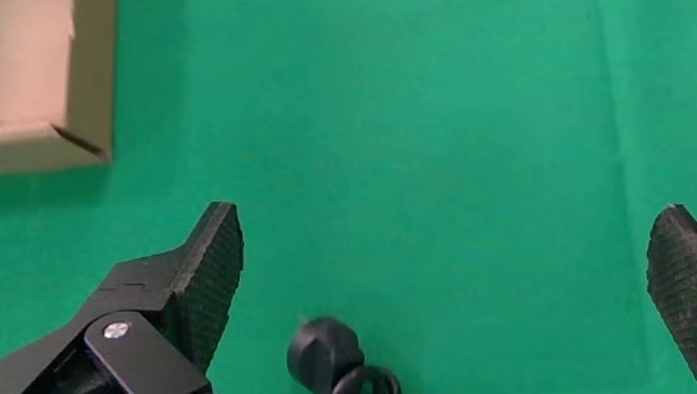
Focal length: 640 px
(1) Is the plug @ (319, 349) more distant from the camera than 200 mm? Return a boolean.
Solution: true
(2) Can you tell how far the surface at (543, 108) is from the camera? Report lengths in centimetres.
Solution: approx. 35.1 cm
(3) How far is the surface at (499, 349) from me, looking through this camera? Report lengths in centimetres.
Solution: approx. 32.6 cm
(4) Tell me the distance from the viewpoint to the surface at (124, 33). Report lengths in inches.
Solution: approx. 15.5 in
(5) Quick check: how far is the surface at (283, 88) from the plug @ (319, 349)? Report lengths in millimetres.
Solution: approx. 151 mm
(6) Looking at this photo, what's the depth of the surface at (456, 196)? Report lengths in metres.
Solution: approx. 0.346 m
